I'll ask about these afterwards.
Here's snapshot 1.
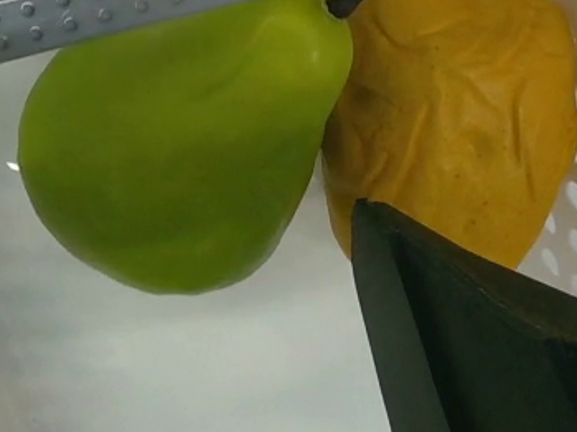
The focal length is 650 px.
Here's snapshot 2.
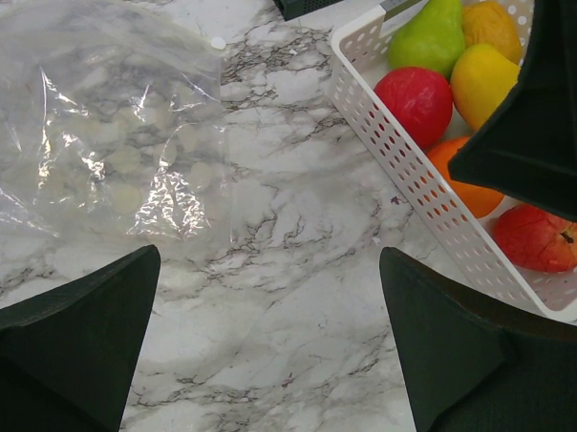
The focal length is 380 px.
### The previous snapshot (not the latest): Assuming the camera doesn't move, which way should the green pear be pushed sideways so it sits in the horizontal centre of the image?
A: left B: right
B

